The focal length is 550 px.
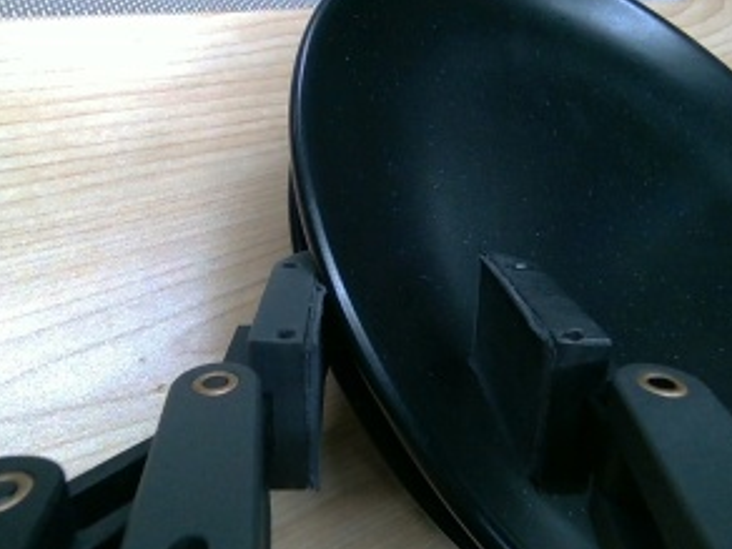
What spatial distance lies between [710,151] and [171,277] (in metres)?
0.200

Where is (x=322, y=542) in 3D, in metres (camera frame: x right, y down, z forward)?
(-0.010, 0.062, 0.126)

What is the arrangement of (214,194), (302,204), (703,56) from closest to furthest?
(302,204) < (214,194) < (703,56)

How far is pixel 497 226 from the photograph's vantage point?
0.169m

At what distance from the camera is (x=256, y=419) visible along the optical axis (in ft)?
0.206

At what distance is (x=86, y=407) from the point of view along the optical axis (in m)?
0.119

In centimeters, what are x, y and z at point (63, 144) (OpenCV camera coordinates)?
(-8.2, -3.5, 14.4)

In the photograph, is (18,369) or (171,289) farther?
(171,289)

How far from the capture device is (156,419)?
12.4 centimetres

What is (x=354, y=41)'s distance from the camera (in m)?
0.150

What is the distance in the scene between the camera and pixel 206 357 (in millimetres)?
135

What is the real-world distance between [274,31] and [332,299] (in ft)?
0.459

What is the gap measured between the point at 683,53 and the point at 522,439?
0.632 ft

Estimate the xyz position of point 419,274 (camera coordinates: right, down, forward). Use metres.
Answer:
(0.013, 0.000, 0.135)

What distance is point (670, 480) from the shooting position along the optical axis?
5.5 cm

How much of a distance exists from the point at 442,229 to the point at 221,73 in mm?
90

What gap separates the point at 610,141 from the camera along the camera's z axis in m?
0.203

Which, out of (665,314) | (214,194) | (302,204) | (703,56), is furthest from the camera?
(703,56)

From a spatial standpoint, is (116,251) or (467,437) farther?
(116,251)

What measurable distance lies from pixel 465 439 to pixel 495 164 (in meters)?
0.104

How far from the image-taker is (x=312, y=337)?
7.8 centimetres

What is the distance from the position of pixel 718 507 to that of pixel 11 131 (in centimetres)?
16.6

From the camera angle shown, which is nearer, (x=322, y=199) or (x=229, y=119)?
(x=322, y=199)
